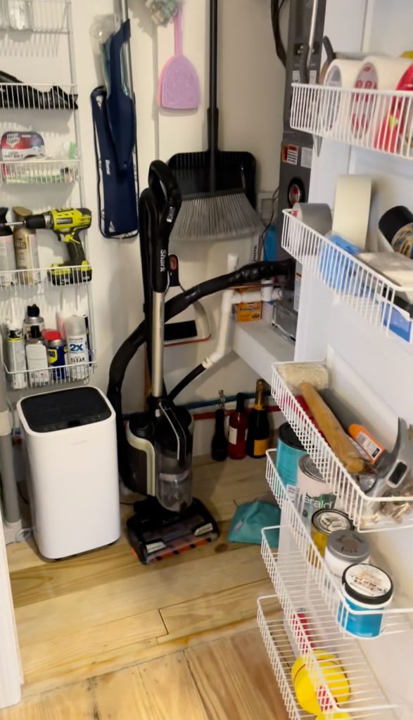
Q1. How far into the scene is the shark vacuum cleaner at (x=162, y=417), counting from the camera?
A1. It's 278.7 centimetres away.

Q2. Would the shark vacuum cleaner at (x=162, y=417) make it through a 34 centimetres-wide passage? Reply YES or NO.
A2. YES

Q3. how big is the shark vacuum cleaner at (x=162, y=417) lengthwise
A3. Best guess, 114.0 centimetres.

